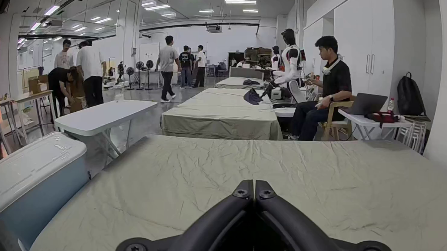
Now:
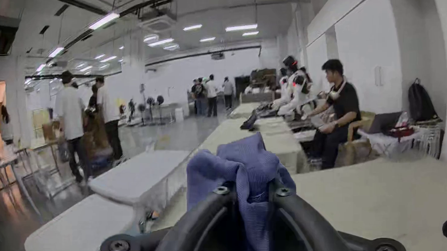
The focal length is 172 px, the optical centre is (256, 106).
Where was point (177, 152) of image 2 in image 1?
[145, 102]
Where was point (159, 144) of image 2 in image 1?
hidden
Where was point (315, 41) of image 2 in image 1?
[313, 24]
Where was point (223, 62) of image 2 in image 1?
[219, 35]
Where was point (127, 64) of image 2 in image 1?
[121, 27]
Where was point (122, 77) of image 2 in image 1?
[115, 40]
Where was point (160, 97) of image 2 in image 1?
[149, 61]
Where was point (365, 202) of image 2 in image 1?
[332, 179]
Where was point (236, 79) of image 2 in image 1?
[230, 54]
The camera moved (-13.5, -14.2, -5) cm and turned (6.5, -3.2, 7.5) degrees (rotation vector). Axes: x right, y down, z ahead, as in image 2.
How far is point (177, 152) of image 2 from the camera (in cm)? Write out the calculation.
Match in image 1: (145, 102)
Lens distortion: too large to triangulate
Depth by eye ≈ 112.2 cm
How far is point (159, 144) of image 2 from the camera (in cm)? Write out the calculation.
Match in image 1: hidden, so can't triangulate
Depth by eye ≈ 363.6 cm
